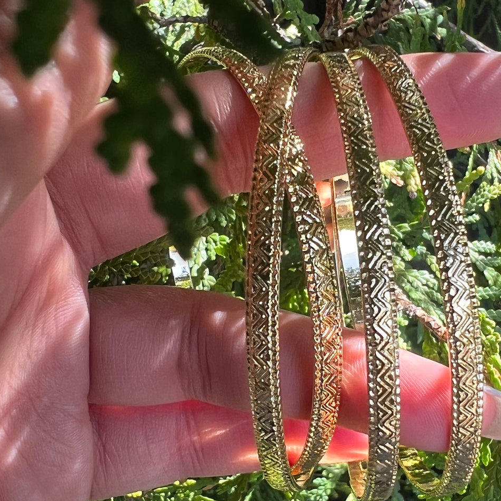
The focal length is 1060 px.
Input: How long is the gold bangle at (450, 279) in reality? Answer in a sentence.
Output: I make the gold bangle at (450, 279) about 6.8 centimetres.
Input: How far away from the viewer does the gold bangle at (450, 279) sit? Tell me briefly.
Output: Roughly 16.3 centimetres from the viewpoint.
